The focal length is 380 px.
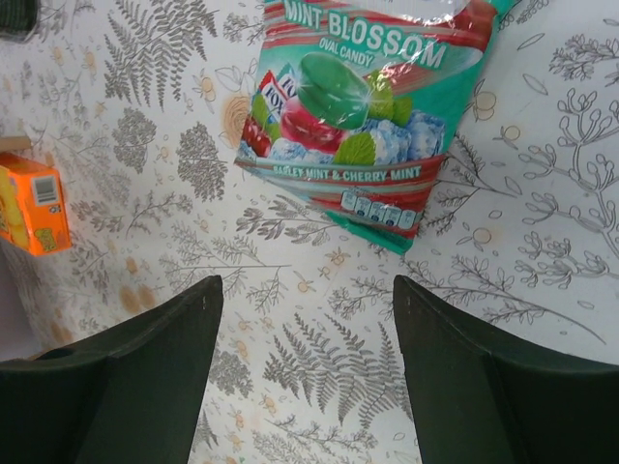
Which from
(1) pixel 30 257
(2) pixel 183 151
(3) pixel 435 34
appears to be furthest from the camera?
(1) pixel 30 257

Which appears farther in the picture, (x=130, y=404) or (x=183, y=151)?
(x=183, y=151)

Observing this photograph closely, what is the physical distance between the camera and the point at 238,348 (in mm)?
357

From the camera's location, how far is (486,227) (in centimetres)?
20.3

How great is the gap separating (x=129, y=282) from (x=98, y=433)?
409mm

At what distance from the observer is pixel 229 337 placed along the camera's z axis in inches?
14.16

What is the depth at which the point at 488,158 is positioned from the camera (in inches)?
7.57

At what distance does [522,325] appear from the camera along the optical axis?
0.681 ft

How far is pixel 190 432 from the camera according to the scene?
0.365ft

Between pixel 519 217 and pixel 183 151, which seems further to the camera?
pixel 183 151

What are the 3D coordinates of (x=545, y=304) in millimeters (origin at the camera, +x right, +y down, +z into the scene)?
(124, 36, 198)

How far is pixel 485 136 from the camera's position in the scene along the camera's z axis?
190 mm

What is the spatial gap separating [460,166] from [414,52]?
0.217 feet

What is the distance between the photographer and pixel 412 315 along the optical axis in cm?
12.2

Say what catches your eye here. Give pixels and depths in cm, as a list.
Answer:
- orange packet [34, 203]: 43.9 cm

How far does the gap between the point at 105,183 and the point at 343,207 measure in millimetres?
301

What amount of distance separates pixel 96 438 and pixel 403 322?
0.097 meters

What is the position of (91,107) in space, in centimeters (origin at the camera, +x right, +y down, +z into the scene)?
(-21.7, -12.8, 37.3)
